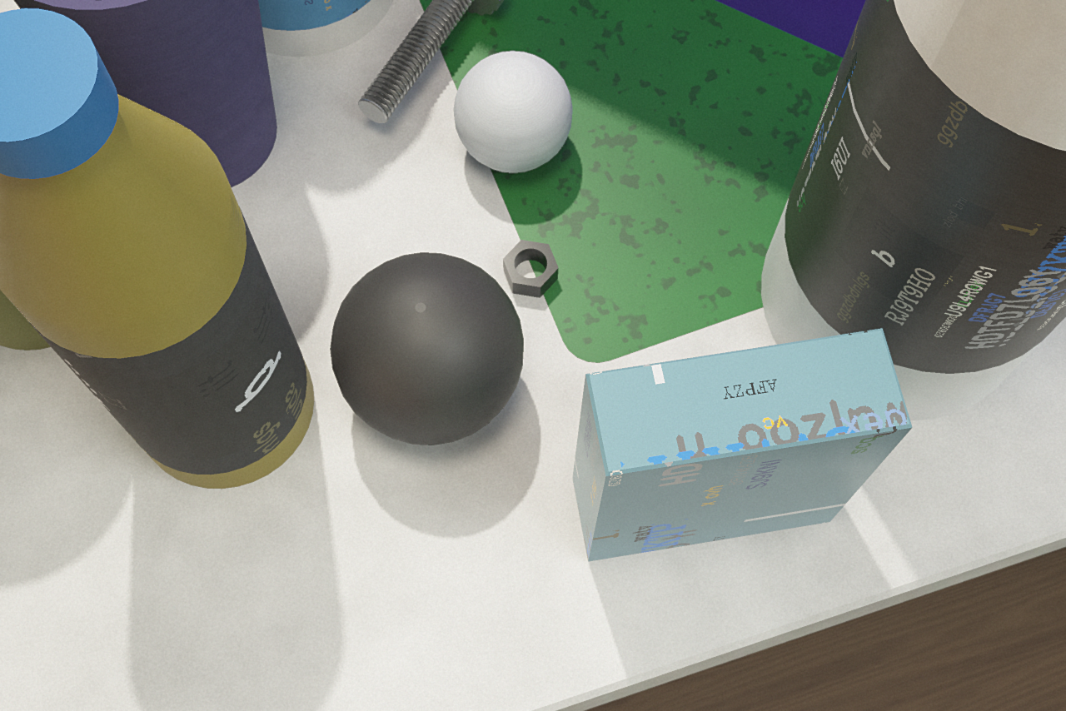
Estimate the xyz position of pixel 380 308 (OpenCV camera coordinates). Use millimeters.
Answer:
(-43, -13, 344)

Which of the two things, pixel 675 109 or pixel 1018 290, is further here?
pixel 675 109

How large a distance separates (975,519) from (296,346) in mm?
214

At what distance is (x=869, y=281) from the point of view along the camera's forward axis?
1.075 ft

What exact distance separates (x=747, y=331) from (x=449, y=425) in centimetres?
11.1

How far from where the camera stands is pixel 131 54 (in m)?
0.34

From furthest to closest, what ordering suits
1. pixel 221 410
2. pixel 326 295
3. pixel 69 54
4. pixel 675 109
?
pixel 675 109 > pixel 326 295 > pixel 221 410 > pixel 69 54

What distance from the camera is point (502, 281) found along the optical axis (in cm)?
40.9

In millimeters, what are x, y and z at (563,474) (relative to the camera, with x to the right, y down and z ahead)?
(9, 37, 383)

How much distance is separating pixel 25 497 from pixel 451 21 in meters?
0.21

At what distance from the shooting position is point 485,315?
34.8cm

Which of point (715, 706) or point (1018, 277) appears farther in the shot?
point (715, 706)

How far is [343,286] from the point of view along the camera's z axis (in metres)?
0.41

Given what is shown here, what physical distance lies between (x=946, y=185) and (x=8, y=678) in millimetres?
291

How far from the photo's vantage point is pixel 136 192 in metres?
0.25

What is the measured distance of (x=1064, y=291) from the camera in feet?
1.01

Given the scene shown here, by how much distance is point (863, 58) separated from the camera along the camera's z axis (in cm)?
28.6
